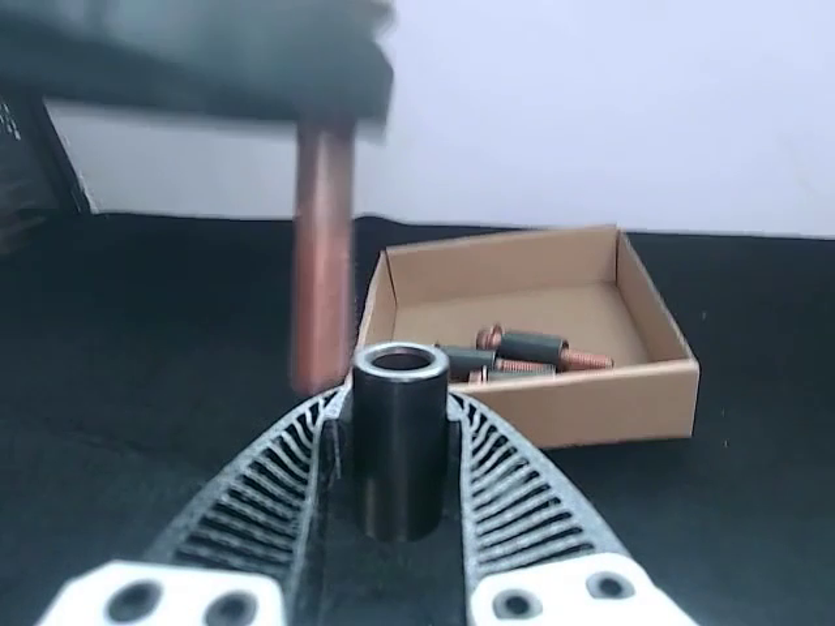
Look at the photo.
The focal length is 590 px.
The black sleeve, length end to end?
Around 4.1 cm long.
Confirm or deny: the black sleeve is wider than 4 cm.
no
